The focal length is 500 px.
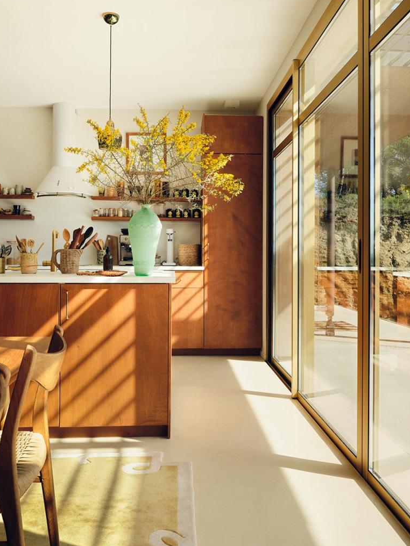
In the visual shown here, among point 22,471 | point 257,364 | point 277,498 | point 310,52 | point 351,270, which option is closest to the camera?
point 22,471

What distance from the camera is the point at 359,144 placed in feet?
8.57

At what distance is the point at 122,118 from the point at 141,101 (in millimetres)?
438

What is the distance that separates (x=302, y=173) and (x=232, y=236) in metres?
1.82

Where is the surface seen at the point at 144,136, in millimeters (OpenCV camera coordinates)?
(-398, -898, 3244)

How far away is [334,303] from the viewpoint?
313 cm

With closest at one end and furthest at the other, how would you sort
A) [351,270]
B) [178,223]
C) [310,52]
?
[351,270] → [310,52] → [178,223]

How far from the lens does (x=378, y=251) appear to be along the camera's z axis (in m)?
2.42

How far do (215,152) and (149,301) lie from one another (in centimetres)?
290

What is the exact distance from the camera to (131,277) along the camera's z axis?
3.13 m

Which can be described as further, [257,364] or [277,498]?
[257,364]

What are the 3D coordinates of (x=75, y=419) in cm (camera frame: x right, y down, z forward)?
(-79, 90, 312)

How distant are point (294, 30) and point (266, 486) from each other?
3279 millimetres

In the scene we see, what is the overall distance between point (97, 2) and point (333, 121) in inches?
74.0

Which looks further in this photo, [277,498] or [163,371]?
[163,371]

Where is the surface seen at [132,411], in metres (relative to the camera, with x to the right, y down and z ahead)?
(-0.45, 0.86, 3.14)

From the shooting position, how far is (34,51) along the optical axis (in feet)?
14.4

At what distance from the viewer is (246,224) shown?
5.65m

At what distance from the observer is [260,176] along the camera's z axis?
18.5 feet

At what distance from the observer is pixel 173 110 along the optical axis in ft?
20.4

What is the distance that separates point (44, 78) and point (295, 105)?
272cm

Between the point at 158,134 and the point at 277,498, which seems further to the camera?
the point at 158,134

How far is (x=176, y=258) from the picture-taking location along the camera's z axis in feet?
20.1
